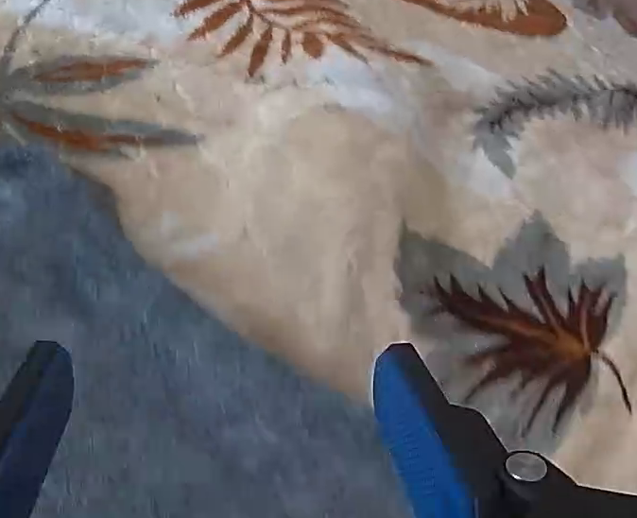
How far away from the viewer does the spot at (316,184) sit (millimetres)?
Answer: Approximately 235 mm.
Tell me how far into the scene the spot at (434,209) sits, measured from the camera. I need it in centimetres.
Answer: Approximately 26.1 cm.
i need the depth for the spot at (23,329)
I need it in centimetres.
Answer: Approximately 16.0 cm.
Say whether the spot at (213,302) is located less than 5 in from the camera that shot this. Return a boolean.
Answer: False
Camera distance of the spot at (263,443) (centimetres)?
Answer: Approximately 17.1 cm.
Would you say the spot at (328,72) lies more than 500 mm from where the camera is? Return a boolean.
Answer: False
